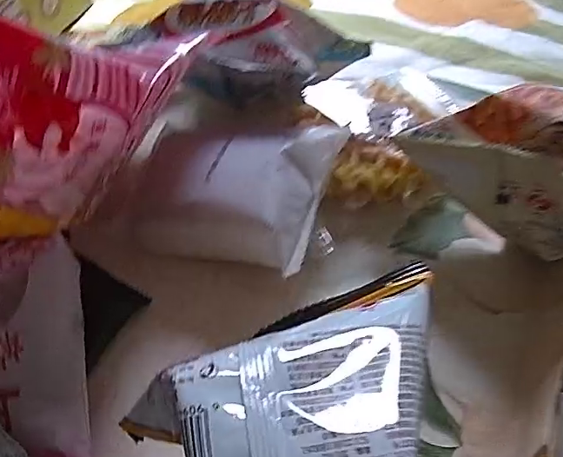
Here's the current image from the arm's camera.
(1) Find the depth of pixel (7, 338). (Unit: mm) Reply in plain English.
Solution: About 185 millimeters from the camera.
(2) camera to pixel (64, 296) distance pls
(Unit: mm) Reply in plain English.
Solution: 199 millimeters from the camera.
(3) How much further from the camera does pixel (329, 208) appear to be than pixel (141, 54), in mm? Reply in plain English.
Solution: Around 63 millimeters deeper.
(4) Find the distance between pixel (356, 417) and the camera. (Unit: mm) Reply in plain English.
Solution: 125 millimeters, roughly.
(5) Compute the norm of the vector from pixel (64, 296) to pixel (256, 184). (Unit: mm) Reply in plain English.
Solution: Estimated: 90 millimeters.
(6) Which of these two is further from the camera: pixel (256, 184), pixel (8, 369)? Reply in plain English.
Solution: It would be pixel (256, 184).
